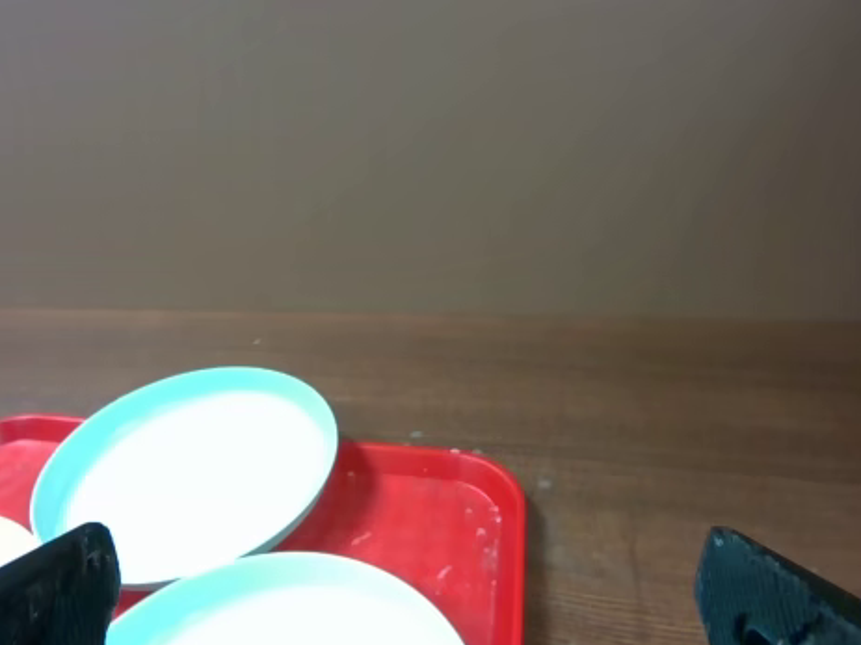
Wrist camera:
(1) What's the remaining forward stroke to the white plate seen at 291,610?
Solution: 13.9 cm
(2) does the red tray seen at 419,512 fall within 60 cm of gripper tips
Yes or no?
Solution: yes
(3) How far does the white plate seen at 291,610 sit to either side of the jaws?
Solution: left by 5.8 cm
